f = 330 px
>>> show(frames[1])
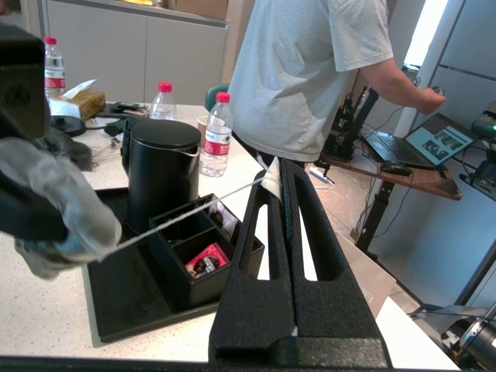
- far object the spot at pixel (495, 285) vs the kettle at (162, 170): spot at pixel (495, 285)
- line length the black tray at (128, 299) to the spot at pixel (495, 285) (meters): 1.488
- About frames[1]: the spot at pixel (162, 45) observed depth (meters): 2.114
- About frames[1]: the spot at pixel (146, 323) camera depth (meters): 0.443
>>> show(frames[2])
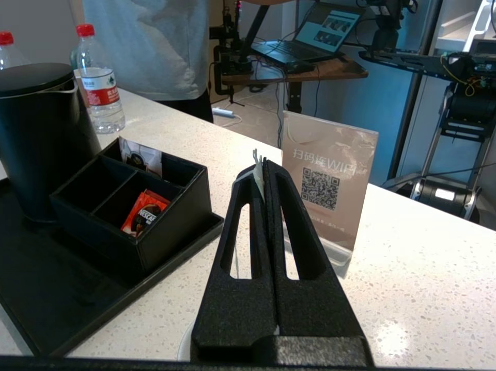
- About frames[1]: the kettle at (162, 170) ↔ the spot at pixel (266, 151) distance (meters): 0.627
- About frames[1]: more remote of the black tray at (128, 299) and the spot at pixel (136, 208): spot at pixel (136, 208)
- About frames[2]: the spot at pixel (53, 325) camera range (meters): 0.326
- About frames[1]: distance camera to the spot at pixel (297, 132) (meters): 1.089
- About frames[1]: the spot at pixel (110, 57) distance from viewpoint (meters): 2.037
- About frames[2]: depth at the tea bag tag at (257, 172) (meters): 0.110
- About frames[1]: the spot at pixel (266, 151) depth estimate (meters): 1.139
